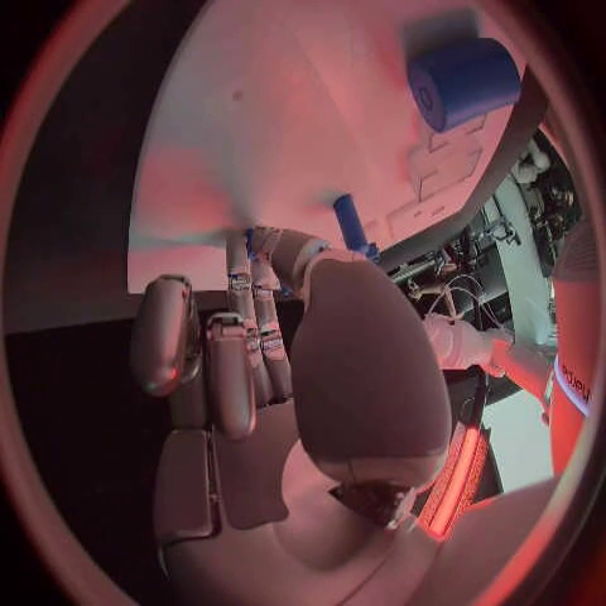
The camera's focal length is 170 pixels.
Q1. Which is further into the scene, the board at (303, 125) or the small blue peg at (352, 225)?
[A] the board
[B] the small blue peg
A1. [B]

